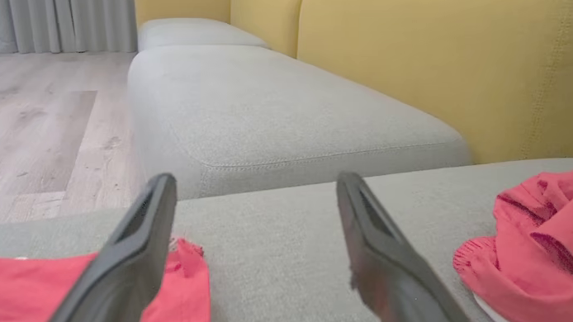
<question>Given the spot at [513, 277] and the spot at [47, 56], return the one farther from the camera.</question>
<answer>The spot at [47, 56].</answer>
<question>Tell me if the spot at [534, 215] is beyond 0.2 m from the camera. (yes/no)</question>
<answer>Yes.</answer>
<question>What depth would a depth sensor at the camera report for the spot at [32, 62], in metres? Roughly is fine.</question>
<answer>2.7 m.</answer>
<question>what depth is the spot at [132, 86] at
[metres] Roughly is fine.</question>
<answer>1.2 m.</answer>
<question>Is the spot at [208, 126] located more distant from the camera compared to the spot at [130, 30]? (yes/no)</question>
<answer>No.</answer>
<question>Length of the straight line joining the spot at [513, 277] and the spot at [32, 62], in metres? Roughly is fine.</question>
<answer>3.2 m.</answer>
